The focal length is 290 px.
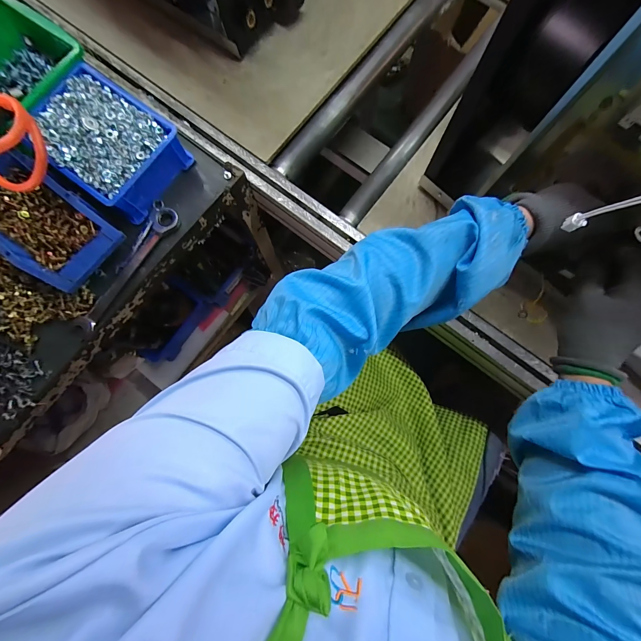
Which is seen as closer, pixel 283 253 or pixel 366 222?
pixel 366 222

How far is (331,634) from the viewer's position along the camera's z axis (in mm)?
151

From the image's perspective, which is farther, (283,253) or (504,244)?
(283,253)

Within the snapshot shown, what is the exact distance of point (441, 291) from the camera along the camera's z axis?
0.29 m

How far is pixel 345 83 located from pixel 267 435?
599 mm

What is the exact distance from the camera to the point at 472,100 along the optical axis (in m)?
0.31

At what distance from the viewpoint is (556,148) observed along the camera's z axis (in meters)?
0.34

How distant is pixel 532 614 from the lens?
248mm

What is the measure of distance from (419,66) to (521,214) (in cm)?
131.2

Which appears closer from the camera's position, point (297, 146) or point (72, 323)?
point (72, 323)

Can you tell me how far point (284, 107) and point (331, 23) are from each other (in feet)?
0.60

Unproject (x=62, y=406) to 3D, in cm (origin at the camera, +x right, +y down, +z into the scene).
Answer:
(-55.4, 18.5, 62.7)

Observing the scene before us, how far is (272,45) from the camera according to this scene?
515 millimetres

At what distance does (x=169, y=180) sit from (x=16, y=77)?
31.7 cm

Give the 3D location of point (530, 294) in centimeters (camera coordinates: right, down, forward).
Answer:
(30.2, -3.7, 41.9)

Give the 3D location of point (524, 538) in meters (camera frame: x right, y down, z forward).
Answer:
(0.197, 0.211, 0.283)

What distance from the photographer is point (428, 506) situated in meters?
0.47

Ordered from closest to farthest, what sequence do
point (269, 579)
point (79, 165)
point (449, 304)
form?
point (269, 579), point (449, 304), point (79, 165)

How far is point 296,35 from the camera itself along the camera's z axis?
1.705 ft

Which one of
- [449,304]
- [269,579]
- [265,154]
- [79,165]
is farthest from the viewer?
[265,154]

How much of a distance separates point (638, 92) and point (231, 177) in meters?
0.48

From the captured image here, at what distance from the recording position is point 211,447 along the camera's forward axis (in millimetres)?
163

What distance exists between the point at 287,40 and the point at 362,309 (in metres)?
0.57
